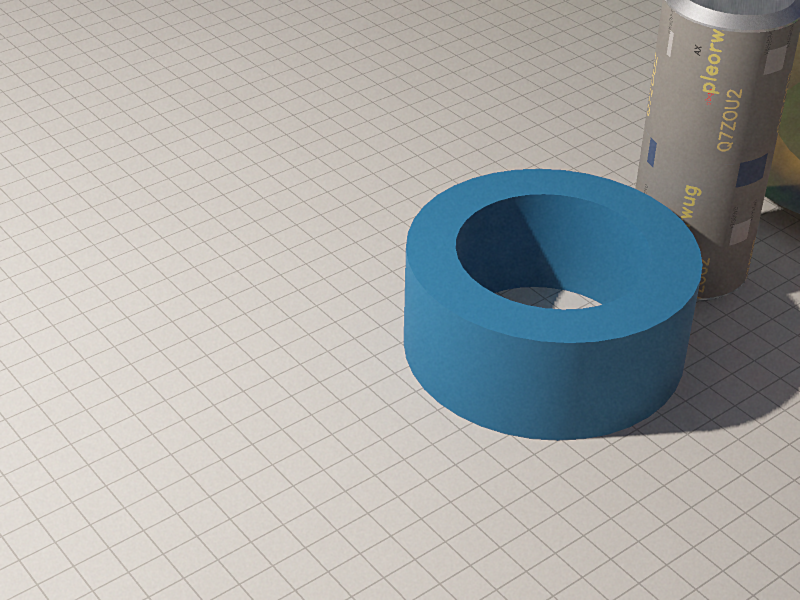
Q: Need depth of point <40, 425> from the camera. Tell me briefly.
A: Roughly 530 mm.
Q: Which sits in front relative to the camera, point <632, 158> or point <447, 218>? Tell me briefly.
A: Point <447, 218> sits closer.
Q: Can you tell how far point <717, 390> is from the camera? Tell me briefly.
A: Maybe 553 mm.
Q: Depth reading at point <698, 93>? Tell me briefly.
A: 535 mm.
Q: Tell me if point <652, 502> is nearer to the camera than 400 mm.
A: no
Q: Depth to point <383, 153>, please. Tell me briefly.
A: Roughly 687 mm from the viewpoint.
Q: how far is it point <632, 158> to point <447, 218>
Tell me briefly.
A: approx 164 mm
Q: Distance between point <717, 390> and point <40, 425> please
Tell me briefly.
A: It's about 263 mm.
